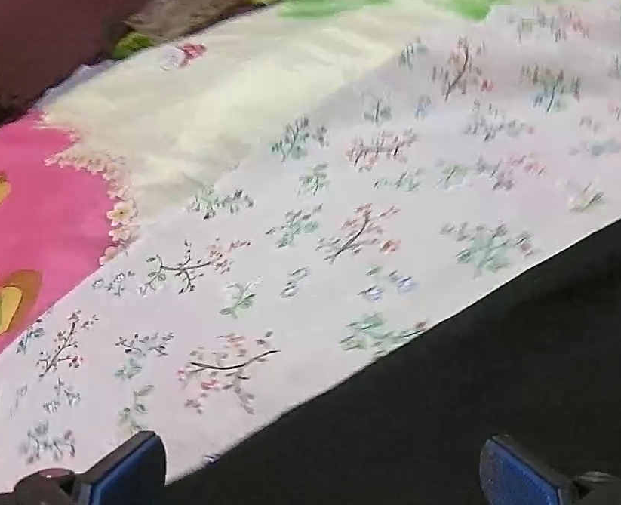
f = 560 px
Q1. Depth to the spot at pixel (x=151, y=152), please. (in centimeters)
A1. 45.8 centimeters

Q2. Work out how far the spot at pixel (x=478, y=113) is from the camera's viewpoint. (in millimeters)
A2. 373 millimeters

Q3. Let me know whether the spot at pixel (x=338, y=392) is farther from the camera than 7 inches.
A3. yes

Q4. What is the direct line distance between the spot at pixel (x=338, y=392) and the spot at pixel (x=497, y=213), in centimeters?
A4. 14.0 centimeters

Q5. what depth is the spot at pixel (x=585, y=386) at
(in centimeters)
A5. 18.9 centimeters

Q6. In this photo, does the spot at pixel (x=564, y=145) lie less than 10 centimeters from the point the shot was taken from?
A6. no

